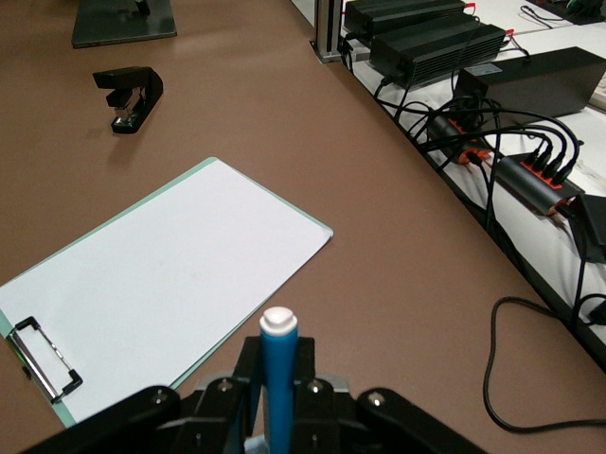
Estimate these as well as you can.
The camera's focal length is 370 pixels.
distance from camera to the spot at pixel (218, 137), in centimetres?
55.3
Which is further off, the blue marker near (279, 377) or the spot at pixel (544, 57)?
spot at pixel (544, 57)
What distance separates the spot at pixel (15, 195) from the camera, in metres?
0.470
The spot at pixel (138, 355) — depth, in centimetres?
33.2
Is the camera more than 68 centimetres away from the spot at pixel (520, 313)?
No
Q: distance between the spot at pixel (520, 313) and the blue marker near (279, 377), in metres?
0.313
